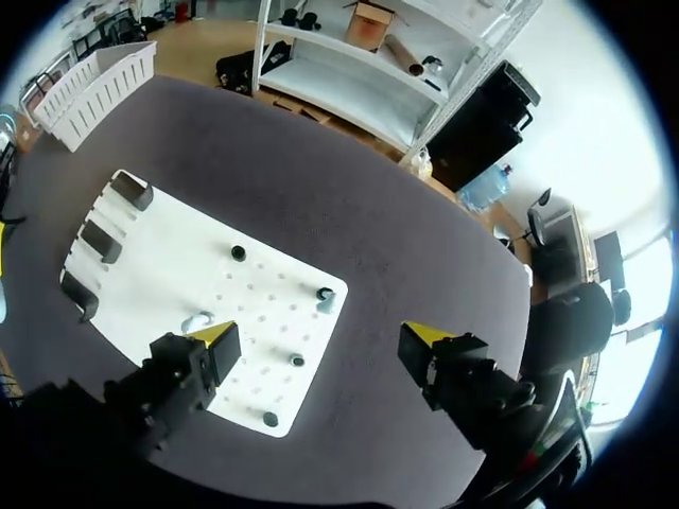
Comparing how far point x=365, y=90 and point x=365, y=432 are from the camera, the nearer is point x=365, y=432.
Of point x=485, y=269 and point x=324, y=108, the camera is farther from point x=324, y=108.
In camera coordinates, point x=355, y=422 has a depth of 0.17 meters.
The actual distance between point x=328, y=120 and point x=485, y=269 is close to 1.34 meters.
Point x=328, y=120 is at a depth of 1.28 meters.
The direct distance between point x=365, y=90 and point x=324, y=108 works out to 0.42 meters.
